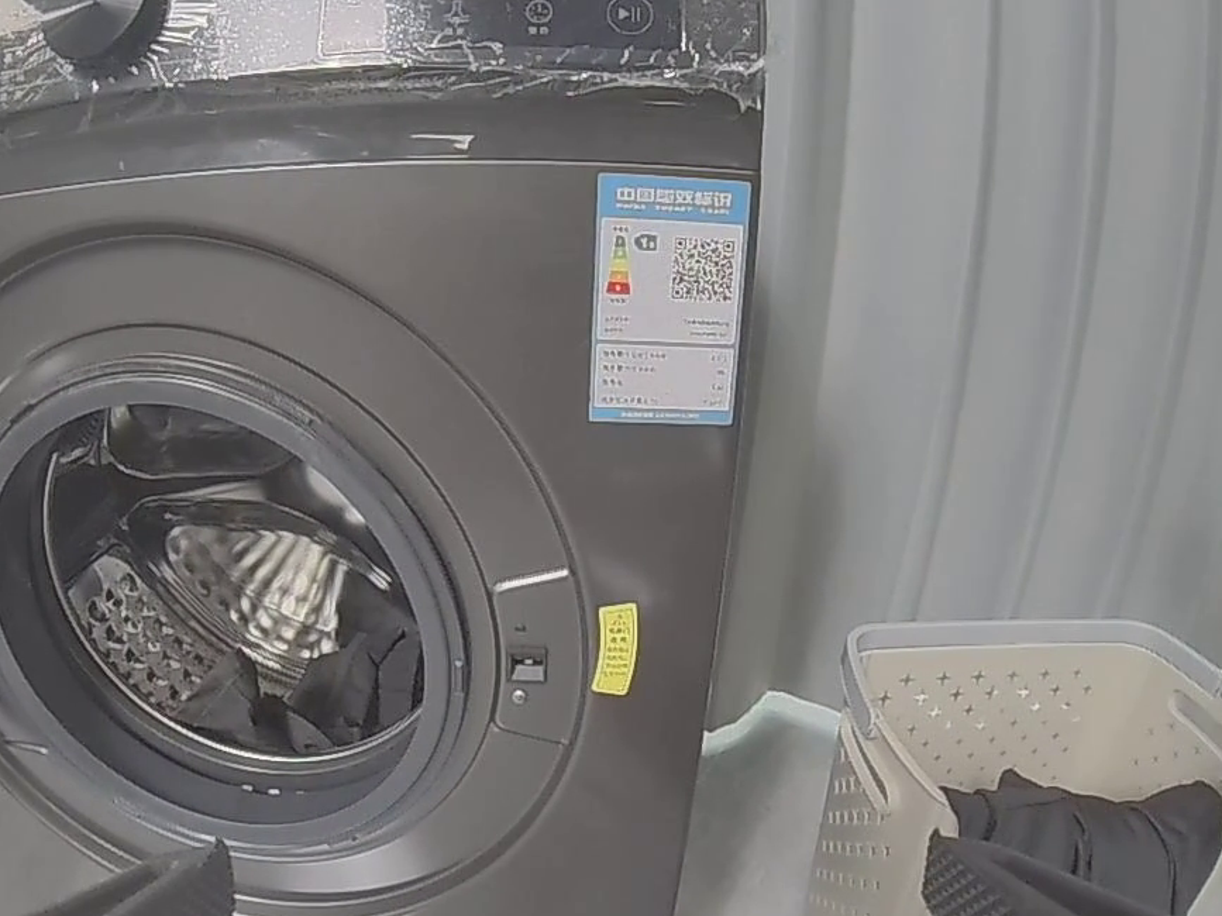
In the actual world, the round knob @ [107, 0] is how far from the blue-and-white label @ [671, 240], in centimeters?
27.7
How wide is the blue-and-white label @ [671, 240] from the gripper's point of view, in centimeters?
6.6
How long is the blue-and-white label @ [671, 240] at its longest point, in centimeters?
11.0
